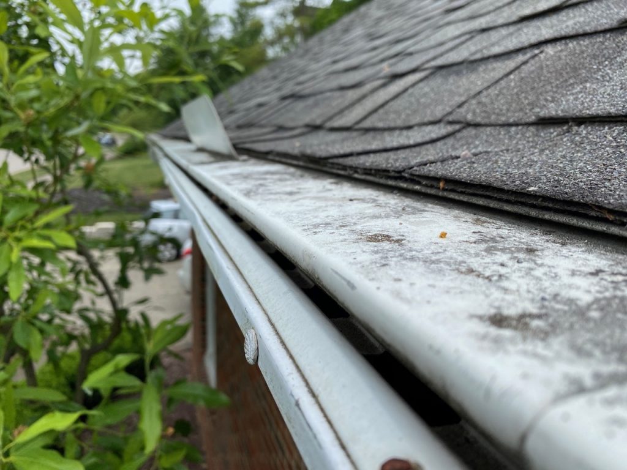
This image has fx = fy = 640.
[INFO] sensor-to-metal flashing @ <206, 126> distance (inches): 44.1
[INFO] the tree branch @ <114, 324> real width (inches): 0.9
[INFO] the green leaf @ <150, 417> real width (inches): 1.2
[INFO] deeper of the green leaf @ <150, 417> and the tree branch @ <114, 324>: tree branch
